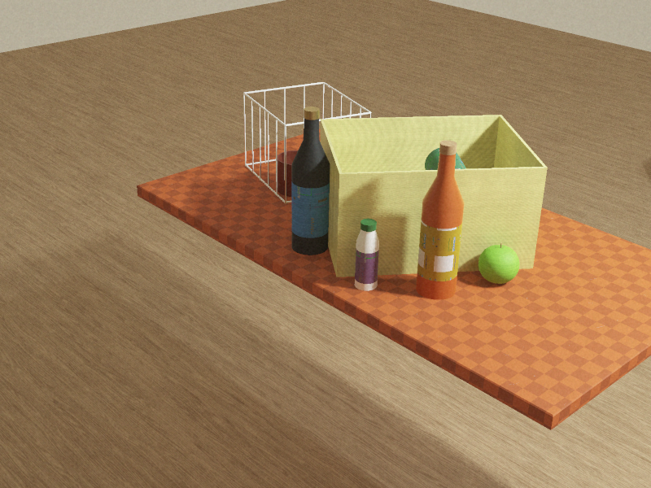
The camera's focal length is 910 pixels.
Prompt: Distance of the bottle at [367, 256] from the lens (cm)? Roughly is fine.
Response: 171 centimetres

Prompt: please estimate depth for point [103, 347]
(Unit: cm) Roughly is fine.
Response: 292 centimetres

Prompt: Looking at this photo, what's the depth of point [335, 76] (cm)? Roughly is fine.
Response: 555 centimetres

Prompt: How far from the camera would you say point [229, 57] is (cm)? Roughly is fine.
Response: 587 centimetres

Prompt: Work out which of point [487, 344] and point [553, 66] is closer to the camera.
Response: point [487, 344]

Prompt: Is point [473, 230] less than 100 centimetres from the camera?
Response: nope

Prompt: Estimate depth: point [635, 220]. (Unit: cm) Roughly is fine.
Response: 383 centimetres

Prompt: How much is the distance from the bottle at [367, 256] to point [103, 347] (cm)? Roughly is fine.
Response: 147 centimetres

